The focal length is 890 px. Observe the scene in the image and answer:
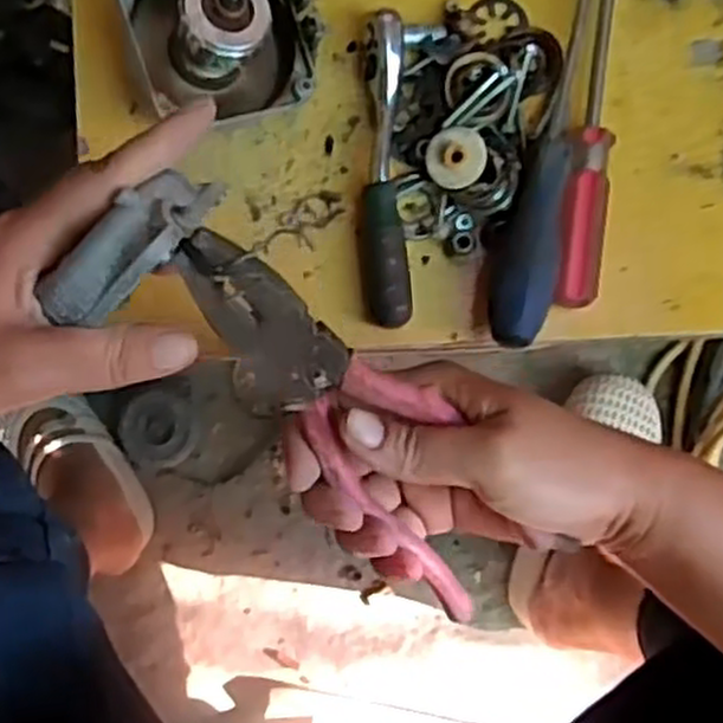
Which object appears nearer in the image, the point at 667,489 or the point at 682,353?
the point at 667,489

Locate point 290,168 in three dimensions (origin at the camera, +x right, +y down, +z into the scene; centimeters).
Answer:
(-3.7, -9.7, 45.6)

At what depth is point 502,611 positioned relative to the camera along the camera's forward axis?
2.831 ft

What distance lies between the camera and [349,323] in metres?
0.45

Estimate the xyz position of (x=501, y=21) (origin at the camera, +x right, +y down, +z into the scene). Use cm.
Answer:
(6.7, -16.7, 46.4)

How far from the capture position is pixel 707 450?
0.89 metres

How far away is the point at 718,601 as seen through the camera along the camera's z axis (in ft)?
1.17

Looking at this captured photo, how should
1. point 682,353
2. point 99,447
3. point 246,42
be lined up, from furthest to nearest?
point 682,353, point 99,447, point 246,42

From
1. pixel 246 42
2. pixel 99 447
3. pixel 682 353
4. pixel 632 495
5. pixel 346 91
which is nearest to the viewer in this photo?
pixel 632 495

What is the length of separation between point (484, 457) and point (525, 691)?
2.095 ft

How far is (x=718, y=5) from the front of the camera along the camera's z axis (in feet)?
1.55

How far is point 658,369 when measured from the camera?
0.92 meters

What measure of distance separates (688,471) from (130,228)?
226 millimetres

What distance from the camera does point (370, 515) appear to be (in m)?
0.35

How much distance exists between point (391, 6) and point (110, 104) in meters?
0.15

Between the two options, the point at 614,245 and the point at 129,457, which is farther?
the point at 129,457

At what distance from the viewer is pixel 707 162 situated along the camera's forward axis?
466 mm

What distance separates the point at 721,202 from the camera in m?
0.47

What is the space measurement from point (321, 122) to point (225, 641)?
0.58 m

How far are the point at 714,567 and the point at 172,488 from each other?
60.3 cm

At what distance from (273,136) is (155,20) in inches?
3.09

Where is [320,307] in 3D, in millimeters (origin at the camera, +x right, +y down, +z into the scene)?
(-22, -27, 448)
